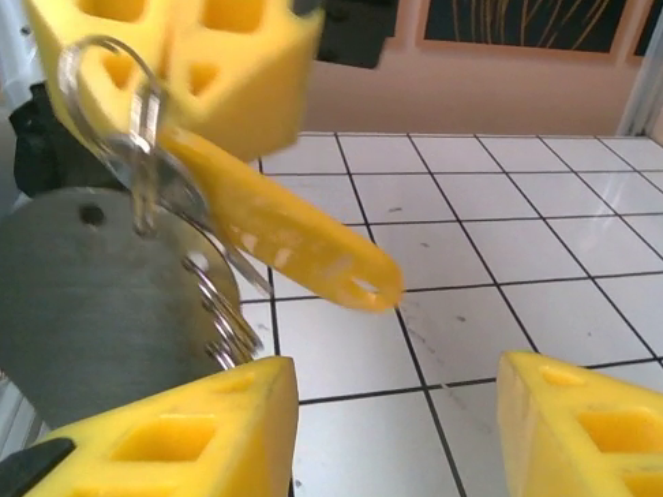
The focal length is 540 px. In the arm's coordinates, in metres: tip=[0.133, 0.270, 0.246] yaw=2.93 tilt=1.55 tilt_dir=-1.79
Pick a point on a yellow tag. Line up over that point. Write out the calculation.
Yellow tag: pixel (270, 224)
Going straight down, the gripper lands: below the image
Error right in the image ≈ -0.025 m
Error up in the image ≈ 0.017 m
Image right, in the arm's axes = (cos(yaw), sin(yaw)) = (cos(2.93), sin(2.93)) = (-0.978, 0.210)
Image up, in the arm's axes = (-sin(yaw), cos(yaw)) = (-0.210, -0.978)
Move = error right × image right + error up × image up = -0.025 × (-0.978, 0.210) + 0.017 × (-0.210, -0.978) = (0.021, -0.022) m
Goal = tip + move = (0.133, 0.270) + (0.021, -0.022) = (0.154, 0.248) m
Distance to move = √(0.021² + (-0.022)²) = 0.030 m
Lined up before moving (within 0.02 m)? 0.030 ≥ 0.02, so no
